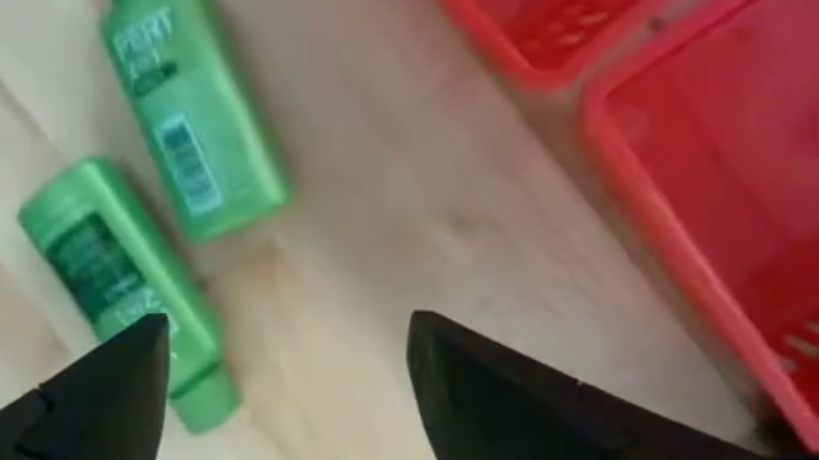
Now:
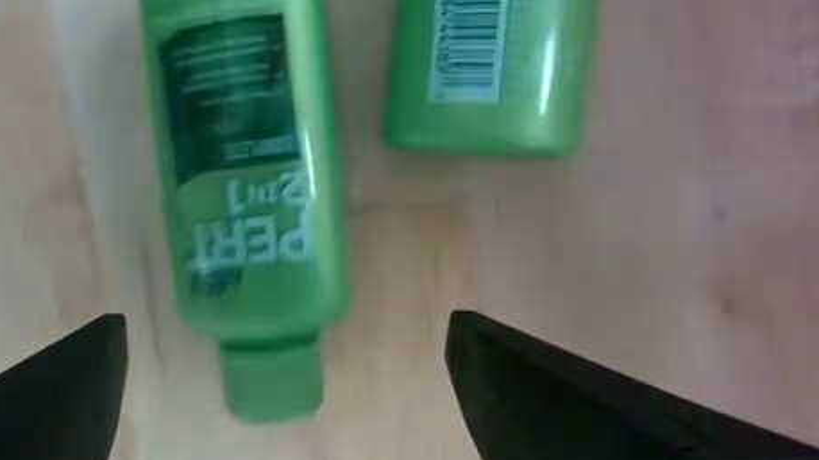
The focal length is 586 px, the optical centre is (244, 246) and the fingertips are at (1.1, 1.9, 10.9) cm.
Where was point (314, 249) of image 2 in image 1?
[181, 323]
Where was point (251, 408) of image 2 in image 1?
[199, 425]
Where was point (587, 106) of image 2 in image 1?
[294, 161]
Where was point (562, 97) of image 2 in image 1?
[272, 170]
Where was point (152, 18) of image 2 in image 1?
[39, 241]
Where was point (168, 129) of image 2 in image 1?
[72, 297]
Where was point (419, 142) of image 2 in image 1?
[214, 232]
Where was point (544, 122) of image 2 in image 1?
[272, 187]
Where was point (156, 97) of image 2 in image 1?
[59, 282]
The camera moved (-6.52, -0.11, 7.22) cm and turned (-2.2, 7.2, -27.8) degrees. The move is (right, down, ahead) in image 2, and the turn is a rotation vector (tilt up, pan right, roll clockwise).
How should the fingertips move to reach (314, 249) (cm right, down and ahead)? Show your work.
In image 1: (181, 323)
Lens distortion: small
Corrected for the turn = (181, 323) rotated by (2.2, -7.2, 27.8) degrees = (84, 246)
Parallax in x = 84 - 314 = -230 px
Pixels from centre = 84 - 244 = -160 px
Depth = (focal length · move right - pixels from centre · move ahead) / parallax = (586 · (-6.52) - (-160) · 7.22) / (-230) = (-3820.72 - (-1155.2)) / (-230) = -2665.52 / (-230) = 11.6 cm
Right of the camera = (x - centre x) · depth / focal length = (314 - 244) · 11.6 / 586 = 1.4 cm
Down from the camera = (y - centre y) · depth / focal length = (249 - 246) · 11.6 / 586 = 0.1 cm
Offset = (right, down, depth) - fingertips = (1.4, 0.1, 11.6) - (1.1, 1.9, 10.9) = (0.3, -1.8, 0.7) cm
If I closed now, would that point be between the fingertips? maybe
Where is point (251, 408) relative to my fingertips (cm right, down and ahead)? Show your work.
In image 1: (199, 425)
Lens distortion: small
Corrected for the turn = (199, 425) rotated by (2.2, -7.2, 27.8) degrees = (53, 346)
Parallax in x = 53 - 251 = -198 px
Pixels from centre = 53 - 244 = -191 px
Depth = (focal length · move right - pixels from centre · move ahead) / parallax = (586 · (-6.52) - (-191) · 7.22) / (-198) = (-3820.72 - (-1379.02)) / (-198) = -2441.7 / (-198) = 12.3 cm
Right of the camera = (x - centre x) · depth / focal length = (251 - 244) · 12.3 / 586 = 0.1 cm
Down from the camera = (y - centre y) · depth / focal length = (408 - 246) · 12.3 / 586 = 3.4 cm
Offset = (right, down, depth) - fingertips = (0.1, 3.4, 12.3) - (1.1, 1.9, 10.9) = (-1.0, 1.5, 1.4) cm
If I closed now, would that point be between the fingertips? no
